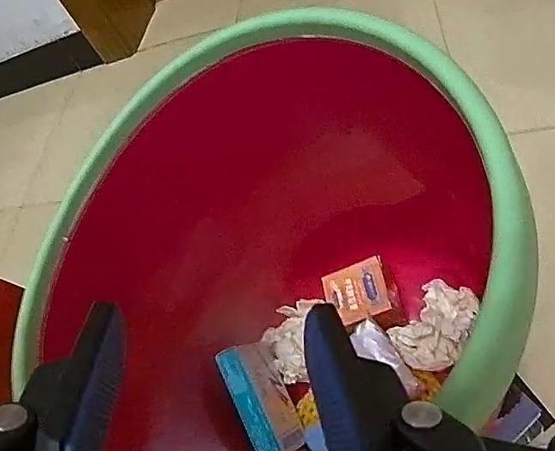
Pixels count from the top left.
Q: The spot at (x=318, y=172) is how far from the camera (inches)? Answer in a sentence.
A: The camera sees the spot at (x=318, y=172) at a depth of 13.4 inches.
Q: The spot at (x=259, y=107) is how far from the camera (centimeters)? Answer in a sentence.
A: The distance from the camera to the spot at (x=259, y=107) is 29.6 centimeters.
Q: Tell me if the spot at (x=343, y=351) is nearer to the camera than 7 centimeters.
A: no
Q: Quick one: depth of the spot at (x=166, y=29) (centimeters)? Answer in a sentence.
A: The range from the camera to the spot at (x=166, y=29) is 137.3 centimeters.
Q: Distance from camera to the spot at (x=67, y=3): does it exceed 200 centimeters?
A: no
